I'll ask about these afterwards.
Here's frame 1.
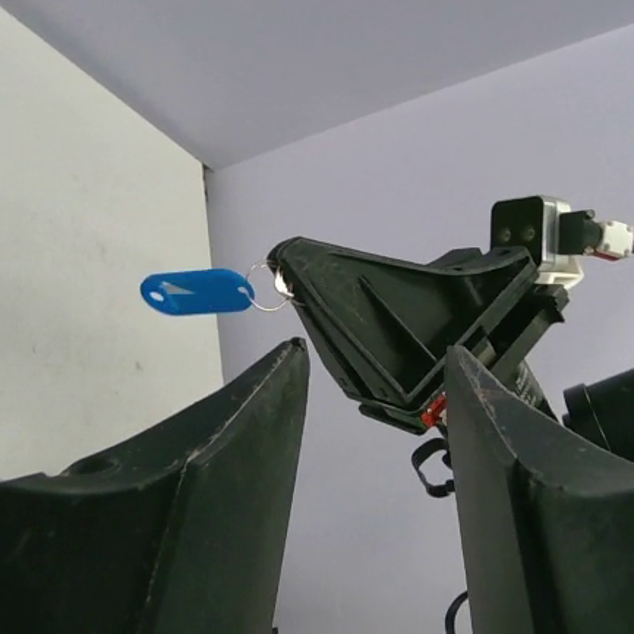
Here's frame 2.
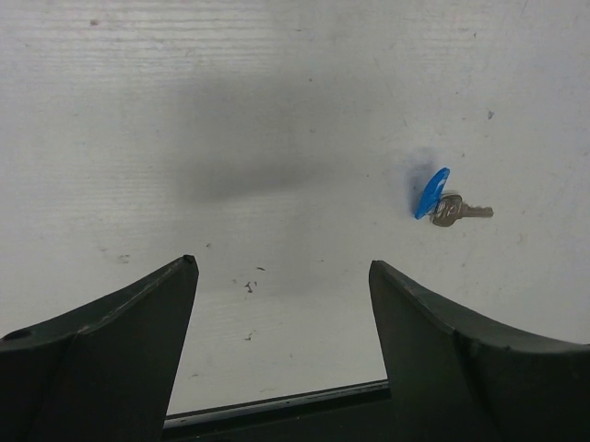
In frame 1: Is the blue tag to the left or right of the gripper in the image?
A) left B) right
A

